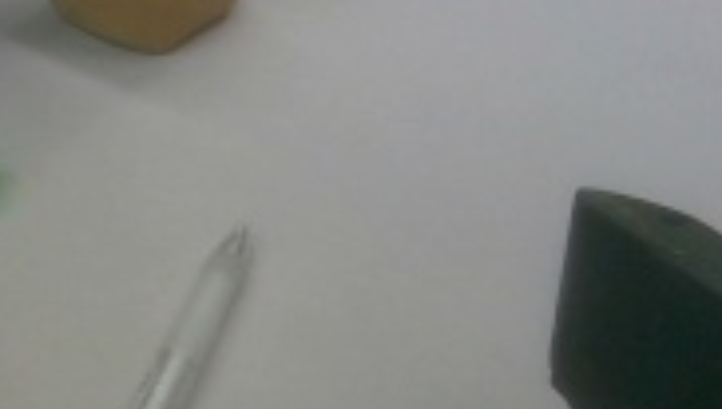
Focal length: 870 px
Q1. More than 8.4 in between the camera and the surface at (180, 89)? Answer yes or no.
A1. Yes

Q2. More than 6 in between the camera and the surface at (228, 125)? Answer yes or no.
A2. Yes

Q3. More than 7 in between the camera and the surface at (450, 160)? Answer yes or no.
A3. Yes

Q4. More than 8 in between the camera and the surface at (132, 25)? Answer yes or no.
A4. Yes

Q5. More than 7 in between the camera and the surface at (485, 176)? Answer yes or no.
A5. Yes

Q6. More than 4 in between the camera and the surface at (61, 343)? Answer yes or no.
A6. Yes

